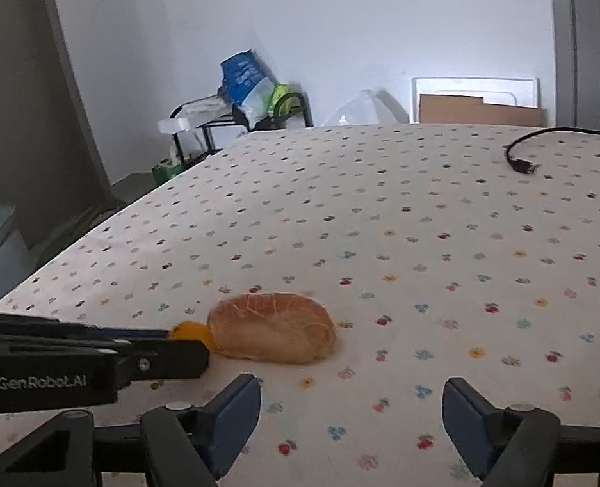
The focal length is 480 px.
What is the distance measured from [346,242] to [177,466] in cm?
25.5

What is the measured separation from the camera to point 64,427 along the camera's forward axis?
80 mm

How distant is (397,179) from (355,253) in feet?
0.361

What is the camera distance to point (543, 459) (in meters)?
0.066

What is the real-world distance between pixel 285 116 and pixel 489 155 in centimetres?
152.9

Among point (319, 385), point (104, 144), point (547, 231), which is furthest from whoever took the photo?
point (104, 144)

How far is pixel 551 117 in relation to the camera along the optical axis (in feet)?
4.758

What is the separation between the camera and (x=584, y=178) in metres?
0.327

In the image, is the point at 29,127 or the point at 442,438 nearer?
the point at 442,438

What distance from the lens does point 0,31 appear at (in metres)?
2.013

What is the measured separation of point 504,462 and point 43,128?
278.6cm

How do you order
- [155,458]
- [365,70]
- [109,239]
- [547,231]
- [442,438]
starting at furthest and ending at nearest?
[365,70], [109,239], [547,231], [442,438], [155,458]

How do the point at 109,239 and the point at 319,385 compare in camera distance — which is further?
the point at 109,239

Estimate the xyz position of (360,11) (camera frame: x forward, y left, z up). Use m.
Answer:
(1.633, -0.208, 0.869)

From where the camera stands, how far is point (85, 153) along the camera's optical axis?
2.566 metres

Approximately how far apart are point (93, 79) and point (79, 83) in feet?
0.295

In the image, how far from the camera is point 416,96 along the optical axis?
5.508 feet

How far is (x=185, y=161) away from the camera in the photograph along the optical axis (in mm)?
2233

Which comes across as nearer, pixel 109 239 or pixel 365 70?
pixel 109 239

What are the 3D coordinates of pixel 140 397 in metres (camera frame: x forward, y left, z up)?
(0.231, 0.084, -0.078)

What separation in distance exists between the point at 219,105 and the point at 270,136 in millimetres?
1523

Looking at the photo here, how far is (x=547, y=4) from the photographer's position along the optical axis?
1.272 m

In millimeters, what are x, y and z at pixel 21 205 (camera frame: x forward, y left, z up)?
(2317, 1543, 226)
